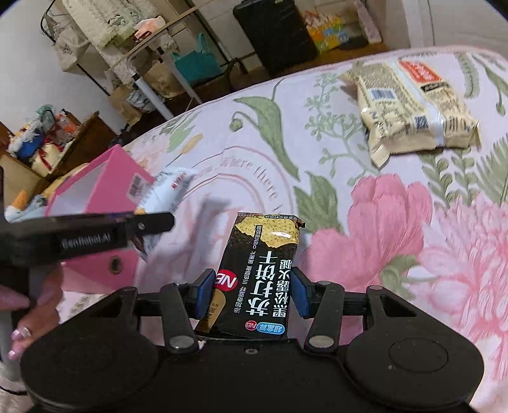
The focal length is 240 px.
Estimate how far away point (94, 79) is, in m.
1.326
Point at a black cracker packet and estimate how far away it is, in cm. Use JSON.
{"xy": [249, 303], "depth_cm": 12.1}
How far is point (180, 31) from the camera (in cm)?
123.4
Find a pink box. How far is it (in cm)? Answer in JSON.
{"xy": [111, 184], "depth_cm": 29.3}
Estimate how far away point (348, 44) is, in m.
1.142
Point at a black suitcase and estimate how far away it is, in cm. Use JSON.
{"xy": [274, 26], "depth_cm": 103.1}
